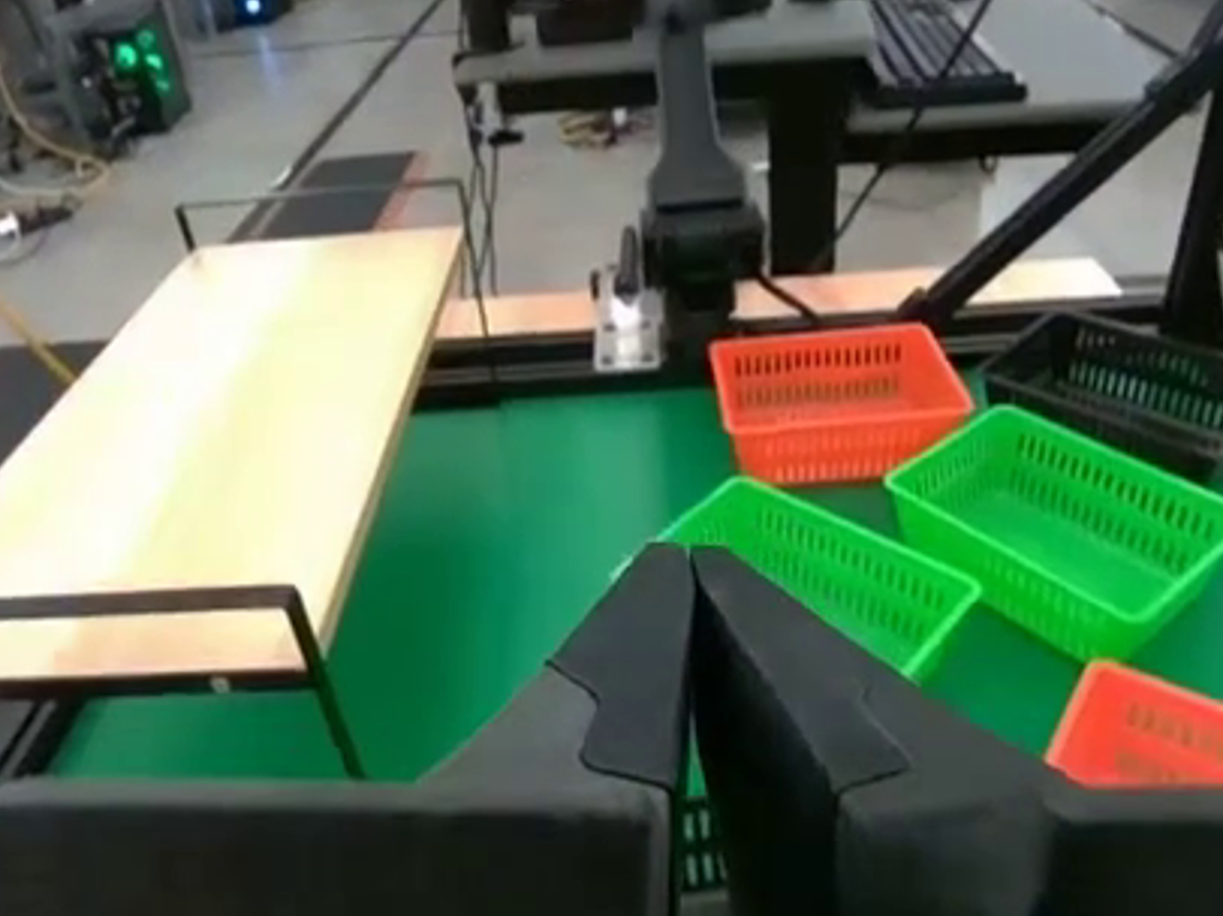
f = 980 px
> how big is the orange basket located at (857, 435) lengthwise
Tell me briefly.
6.6 inches or so.
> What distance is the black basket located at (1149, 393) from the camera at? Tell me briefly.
Close to 25.7 inches.
